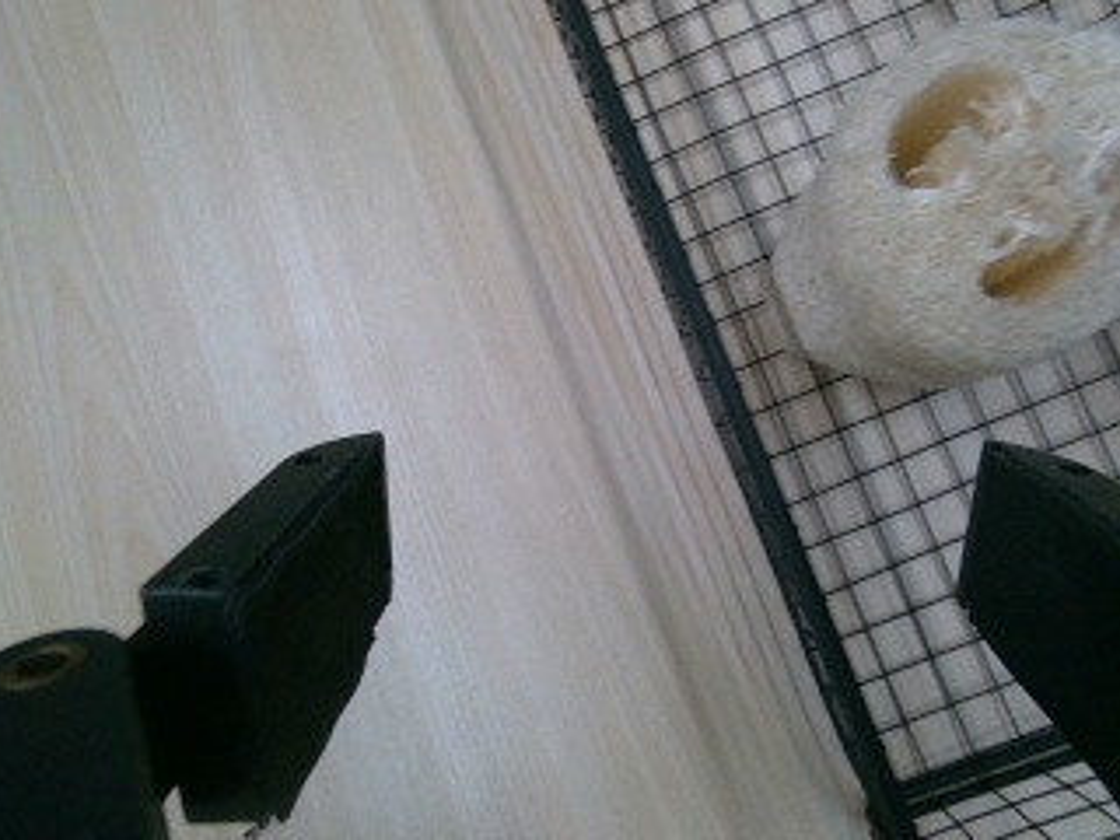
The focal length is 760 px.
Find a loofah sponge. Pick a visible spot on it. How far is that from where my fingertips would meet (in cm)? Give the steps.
Where the fingertips would meet: at (660, 463), depth ≈ 11.2 cm
Loofah sponge: at (985, 197), depth ≈ 13.4 cm
Ahead = object depth − fingertip depth = 13.4 − 11.2 = 2.2 cm
Right of the fingertips ≈ 5.9 cm
Down from the fingertips ≈ -4.6 cm
Distance = √(ahead² + right² + down²) = √(2.2² + 5.9² + (-4.6)²) = 7.8 cm
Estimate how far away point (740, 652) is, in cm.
20.7
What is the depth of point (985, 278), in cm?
13.6
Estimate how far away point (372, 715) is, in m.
0.21
